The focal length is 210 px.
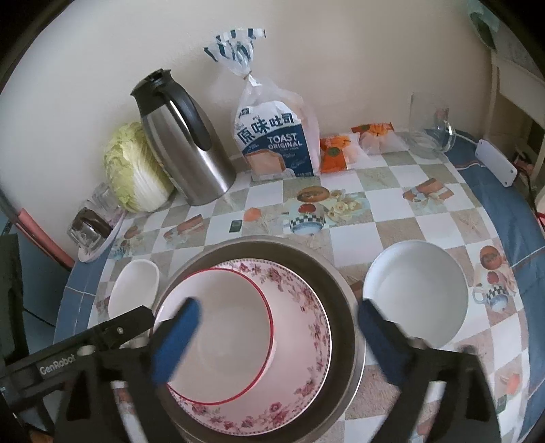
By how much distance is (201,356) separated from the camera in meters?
0.191

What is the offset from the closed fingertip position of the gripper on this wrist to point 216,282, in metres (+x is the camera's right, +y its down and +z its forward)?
(-0.055, 0.002, 0.052)

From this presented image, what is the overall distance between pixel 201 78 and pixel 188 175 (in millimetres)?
221

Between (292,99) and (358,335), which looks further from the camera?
(292,99)

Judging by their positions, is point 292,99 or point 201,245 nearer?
point 292,99

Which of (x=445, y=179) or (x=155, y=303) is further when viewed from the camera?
(x=445, y=179)

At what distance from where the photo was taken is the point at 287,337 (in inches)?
7.39

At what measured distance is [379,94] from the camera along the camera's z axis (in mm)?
332

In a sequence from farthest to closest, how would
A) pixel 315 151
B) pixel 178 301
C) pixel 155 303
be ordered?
pixel 315 151 → pixel 155 303 → pixel 178 301

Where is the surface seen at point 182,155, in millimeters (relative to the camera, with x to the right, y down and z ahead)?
(-163, -148, 316)

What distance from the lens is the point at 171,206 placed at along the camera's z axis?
0.433 metres

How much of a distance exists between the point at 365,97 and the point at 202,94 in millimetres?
351

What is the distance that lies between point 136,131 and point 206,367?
1.375 feet

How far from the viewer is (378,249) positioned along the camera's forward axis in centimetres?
24.5

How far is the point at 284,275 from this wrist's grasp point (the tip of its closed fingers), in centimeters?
7.5

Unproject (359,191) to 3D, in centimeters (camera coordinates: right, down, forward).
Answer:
(13.2, -7.7, 30.7)

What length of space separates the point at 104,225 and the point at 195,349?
0.457 metres

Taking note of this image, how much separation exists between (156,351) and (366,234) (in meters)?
0.265

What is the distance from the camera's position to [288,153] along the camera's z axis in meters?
0.316

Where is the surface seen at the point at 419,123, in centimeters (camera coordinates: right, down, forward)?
(27.7, -22.6, 28.5)

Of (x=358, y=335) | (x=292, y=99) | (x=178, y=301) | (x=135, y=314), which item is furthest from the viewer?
(x=292, y=99)

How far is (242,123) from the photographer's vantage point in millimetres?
281

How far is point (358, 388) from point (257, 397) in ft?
0.336

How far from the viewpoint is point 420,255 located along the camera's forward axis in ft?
0.593

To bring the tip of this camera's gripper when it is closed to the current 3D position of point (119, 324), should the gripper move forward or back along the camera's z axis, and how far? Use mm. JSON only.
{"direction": "back", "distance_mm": 26}

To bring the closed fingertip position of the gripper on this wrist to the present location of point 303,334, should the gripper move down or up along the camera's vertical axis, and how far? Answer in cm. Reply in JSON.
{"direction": "down", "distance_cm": 5.2}

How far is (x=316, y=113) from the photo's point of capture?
1.279 ft
